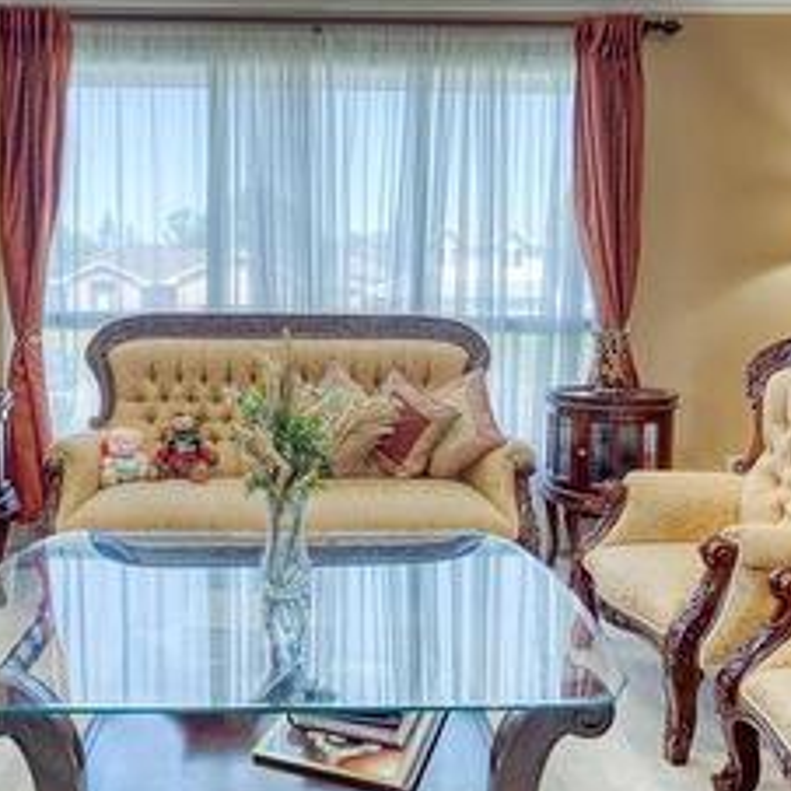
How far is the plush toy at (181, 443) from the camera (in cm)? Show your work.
Edges: (185, 414), (185, 480)
Real size ≈ 26.7 cm
Size in the image = 480 - 414 = 66 px
Focal length ≈ 870 px
Distance from the camera = focal length * real size / size in the image = 870 * 26.7 / 66 = 352.0 cm
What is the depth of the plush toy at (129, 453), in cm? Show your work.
Edges: (124, 427), (124, 483)
Real size ≈ 21.7 cm
Size in the image = 483 - 427 = 56 px
Distance from the camera = focal length * real size / size in the image = 870 * 21.7 / 56 = 337.1 cm
